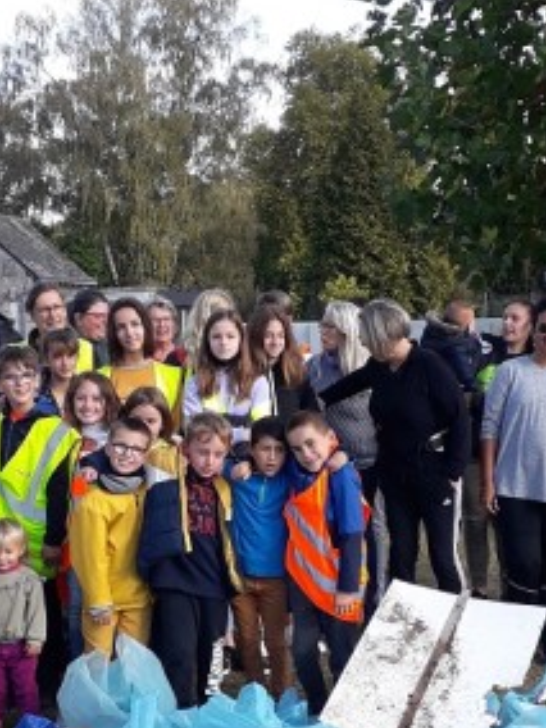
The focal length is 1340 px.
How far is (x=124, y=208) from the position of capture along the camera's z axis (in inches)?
1805

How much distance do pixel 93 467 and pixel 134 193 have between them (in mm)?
40203

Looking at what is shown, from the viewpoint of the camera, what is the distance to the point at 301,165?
4514cm

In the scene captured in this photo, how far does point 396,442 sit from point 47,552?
1679 mm

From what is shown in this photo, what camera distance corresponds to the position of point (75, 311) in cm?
667

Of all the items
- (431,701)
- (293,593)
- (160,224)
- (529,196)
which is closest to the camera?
(431,701)

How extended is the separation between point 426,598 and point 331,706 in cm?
72

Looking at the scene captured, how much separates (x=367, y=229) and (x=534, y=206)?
1205 inches

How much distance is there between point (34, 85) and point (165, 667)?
46353 mm

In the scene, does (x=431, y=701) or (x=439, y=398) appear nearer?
(x=431, y=701)

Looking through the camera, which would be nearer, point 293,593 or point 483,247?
point 293,593

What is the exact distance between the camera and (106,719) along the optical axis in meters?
4.26

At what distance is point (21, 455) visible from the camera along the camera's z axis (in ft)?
18.1

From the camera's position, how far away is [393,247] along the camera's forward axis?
37.3 metres

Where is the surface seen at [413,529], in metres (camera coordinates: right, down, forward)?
(0.67, 0.79, 6.34)

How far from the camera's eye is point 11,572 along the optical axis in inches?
208

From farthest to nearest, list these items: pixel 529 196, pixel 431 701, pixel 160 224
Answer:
pixel 160 224 > pixel 529 196 > pixel 431 701

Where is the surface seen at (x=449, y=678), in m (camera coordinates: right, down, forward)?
(0.62, 1.09, 4.60)

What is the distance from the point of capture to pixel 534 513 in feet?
20.1

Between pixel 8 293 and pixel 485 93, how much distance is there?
138 ft

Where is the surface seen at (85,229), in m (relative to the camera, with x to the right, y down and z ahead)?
(-6.51, -4.65, 47.25)

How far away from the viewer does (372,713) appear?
14.5 feet

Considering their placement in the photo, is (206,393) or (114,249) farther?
(114,249)
